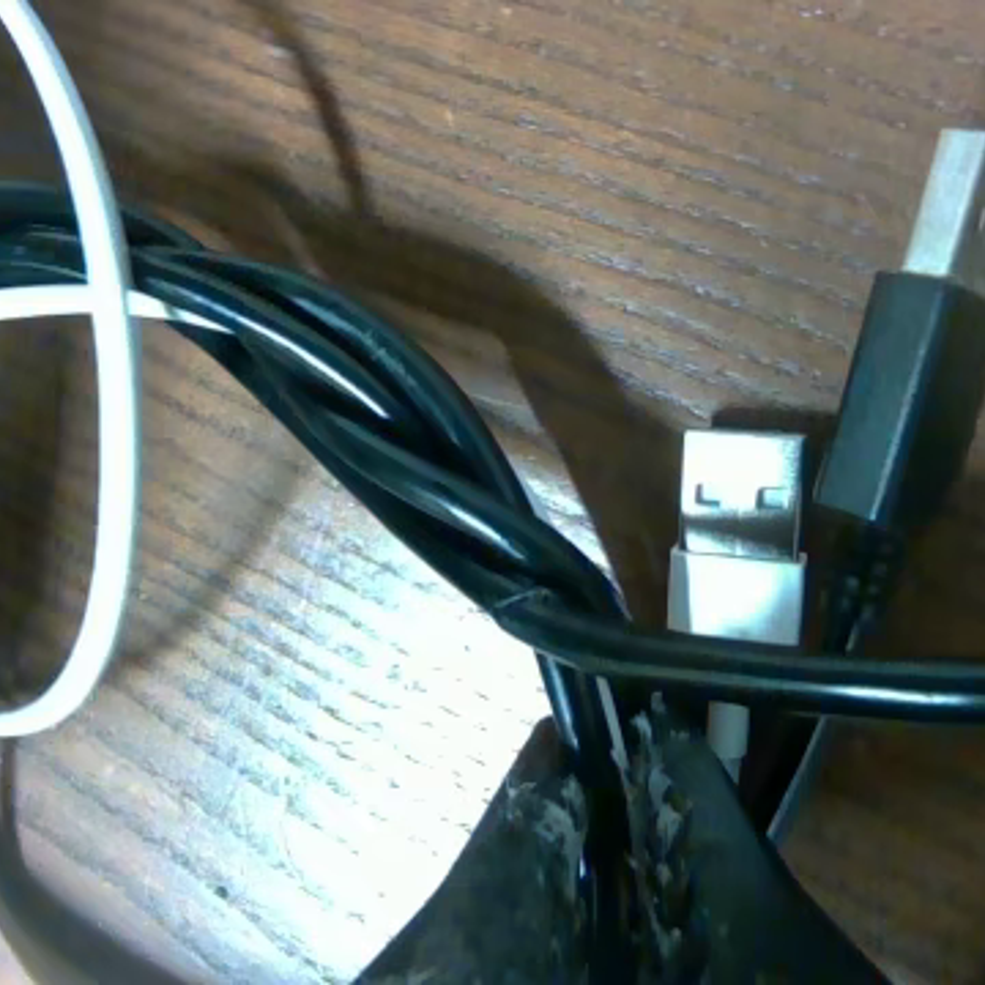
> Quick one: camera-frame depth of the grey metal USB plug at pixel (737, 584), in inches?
3.3 inches
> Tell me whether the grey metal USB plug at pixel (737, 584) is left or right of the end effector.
Right
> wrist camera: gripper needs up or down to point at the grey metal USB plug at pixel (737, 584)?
Up
